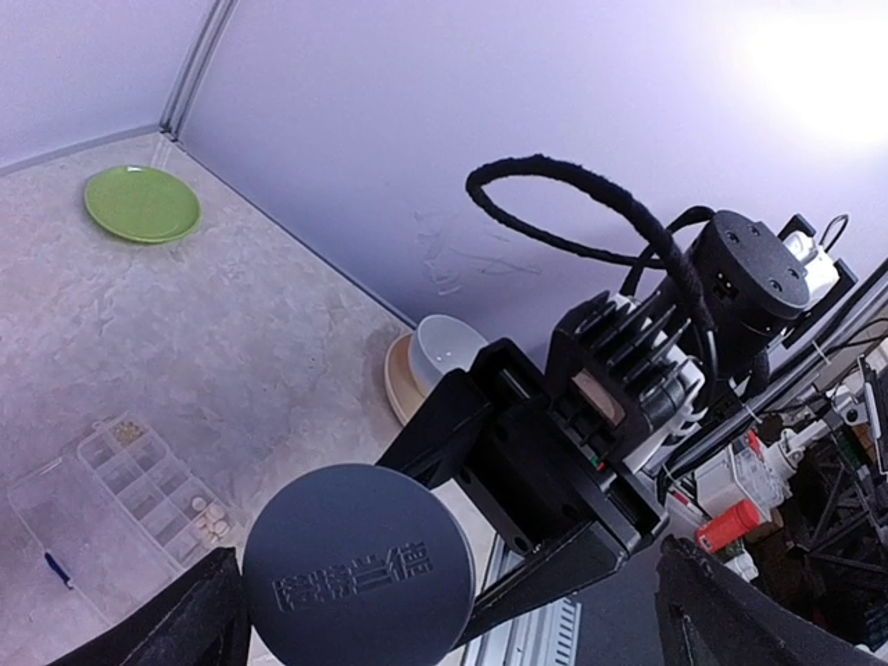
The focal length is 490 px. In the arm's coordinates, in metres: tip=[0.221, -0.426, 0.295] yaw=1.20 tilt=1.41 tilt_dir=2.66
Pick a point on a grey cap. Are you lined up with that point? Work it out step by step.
Grey cap: pixel (358, 566)
Spot straight below the gripper: (451, 576)
Gap right in the picture ≈ -0.018 m
Gap up in the picture ≈ 0.000 m
Picture right, in the arm's axes = (cos(yaw), sin(yaw)) = (cos(1.20), sin(1.20)) = (0.362, 0.932)
Picture up, in the arm's axes = (-sin(yaw), cos(yaw)) = (-0.932, 0.362)
Move = gap right · picture right + gap up · picture up = -0.018 · (0.362, 0.932) + 0.000 · (-0.932, 0.362) = (-0.007, -0.017) m
Goal = tip + move = (0.221, -0.426) + (-0.007, -0.017) = (0.214, -0.443) m
Length of the move = √((-0.007)² + (-0.017)²) = 0.018 m
Lined up (within 0.02 m)? 0.018 < 0.02, so yes
